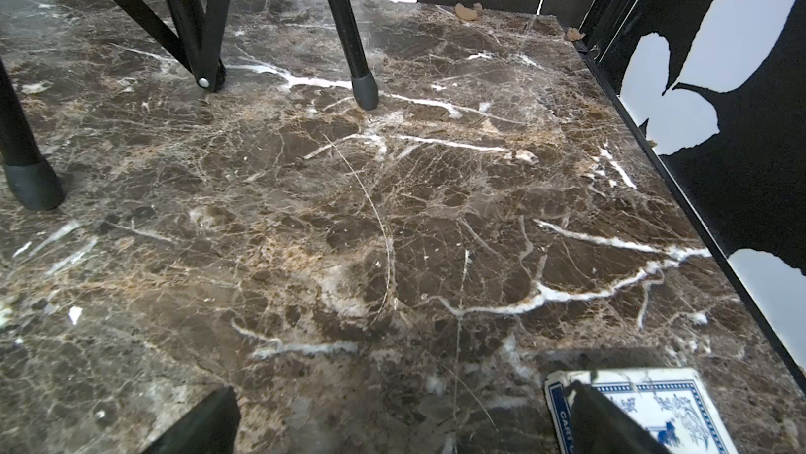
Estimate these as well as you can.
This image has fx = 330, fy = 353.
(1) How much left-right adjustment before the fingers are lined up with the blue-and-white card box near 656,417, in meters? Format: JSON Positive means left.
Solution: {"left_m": -0.110}
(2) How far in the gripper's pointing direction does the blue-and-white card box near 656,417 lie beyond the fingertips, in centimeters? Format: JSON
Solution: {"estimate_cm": 2.9}
